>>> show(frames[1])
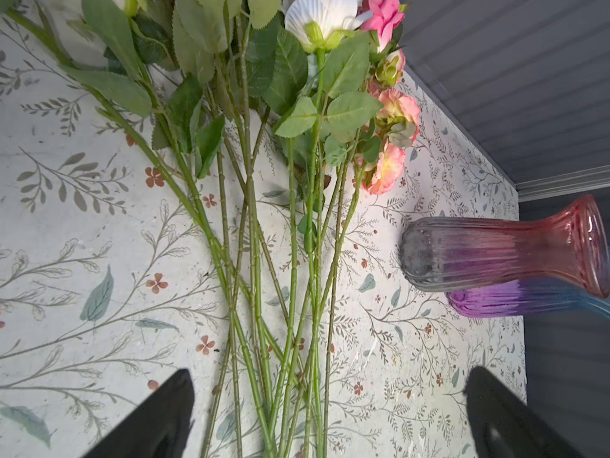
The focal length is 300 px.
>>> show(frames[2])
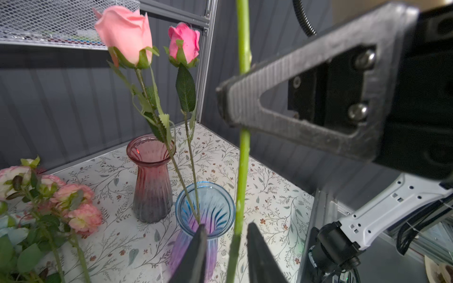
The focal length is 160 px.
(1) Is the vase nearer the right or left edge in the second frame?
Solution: left
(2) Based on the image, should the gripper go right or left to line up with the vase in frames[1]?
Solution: right
